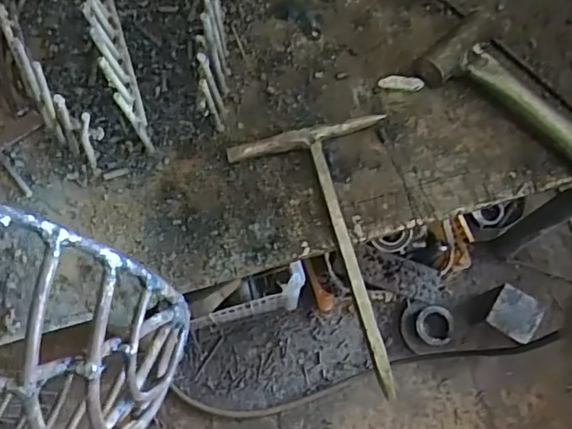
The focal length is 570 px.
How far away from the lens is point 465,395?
1245 mm

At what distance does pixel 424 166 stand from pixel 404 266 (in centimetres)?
67.9

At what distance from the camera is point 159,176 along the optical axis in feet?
1.50

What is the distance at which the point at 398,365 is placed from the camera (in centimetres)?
126.7

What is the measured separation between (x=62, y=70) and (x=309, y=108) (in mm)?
214

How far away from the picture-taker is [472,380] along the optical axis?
4.110ft

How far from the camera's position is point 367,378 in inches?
48.31

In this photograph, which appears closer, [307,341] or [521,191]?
[521,191]

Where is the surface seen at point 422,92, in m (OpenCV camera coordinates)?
(0.116, -0.104, 0.494)

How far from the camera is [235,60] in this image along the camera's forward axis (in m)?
0.50

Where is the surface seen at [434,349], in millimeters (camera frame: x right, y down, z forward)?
(322, 295, 1250)

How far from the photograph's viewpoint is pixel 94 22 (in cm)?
39.0

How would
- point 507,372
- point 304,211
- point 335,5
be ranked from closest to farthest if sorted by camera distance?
point 304,211 < point 335,5 < point 507,372

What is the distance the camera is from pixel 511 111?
47.5cm

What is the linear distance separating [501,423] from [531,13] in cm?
97.8

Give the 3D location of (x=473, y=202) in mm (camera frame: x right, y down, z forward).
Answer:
(148, -9, 459)

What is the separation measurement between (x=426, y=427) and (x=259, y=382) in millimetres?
372

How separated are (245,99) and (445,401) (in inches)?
38.76

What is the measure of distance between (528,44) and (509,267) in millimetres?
901

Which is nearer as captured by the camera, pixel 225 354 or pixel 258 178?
pixel 258 178

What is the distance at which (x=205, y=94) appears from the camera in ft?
1.40

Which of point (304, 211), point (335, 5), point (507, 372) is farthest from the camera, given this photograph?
point (507, 372)
